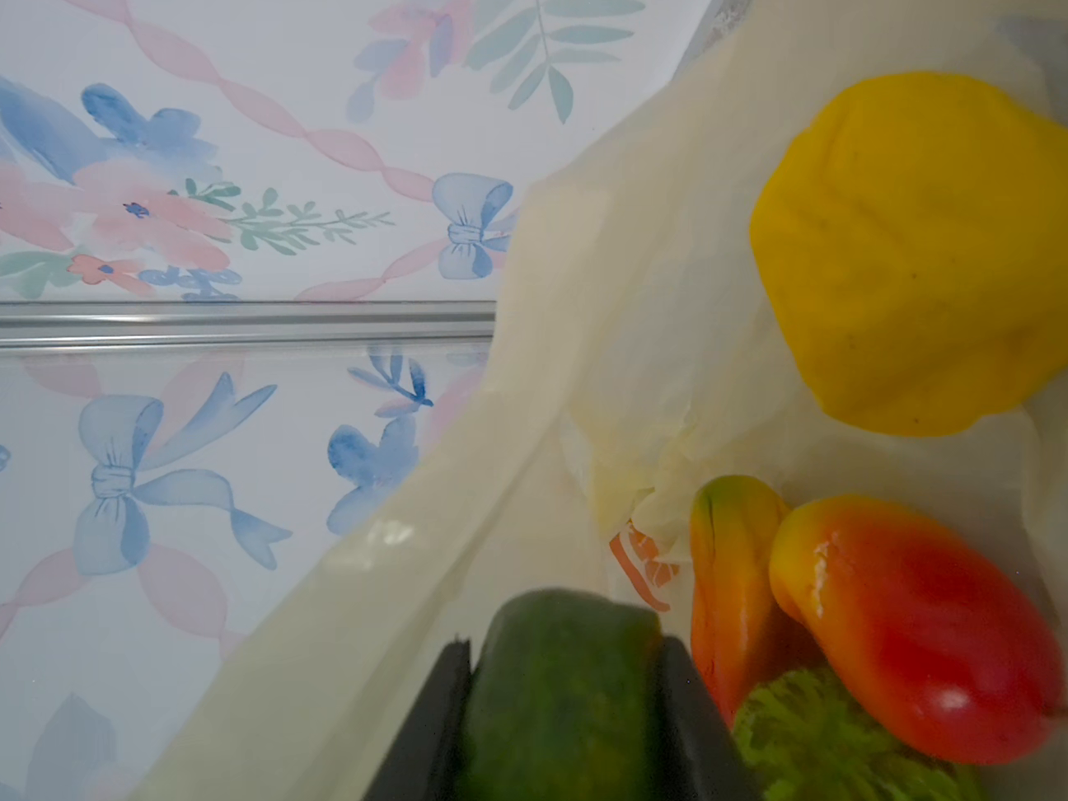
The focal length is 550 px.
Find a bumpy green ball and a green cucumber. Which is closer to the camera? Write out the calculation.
Bumpy green ball: at (854, 792), depth ≈ 14.5 cm
Green cucumber: at (558, 778), depth ≈ 6.8 cm
Comparison: 6.8 < 14.5
Answer: green cucumber
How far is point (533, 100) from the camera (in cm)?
35.9
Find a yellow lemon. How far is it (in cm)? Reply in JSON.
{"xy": [958, 242], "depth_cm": 10.8}
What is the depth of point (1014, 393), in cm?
12.5
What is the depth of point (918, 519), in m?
0.157
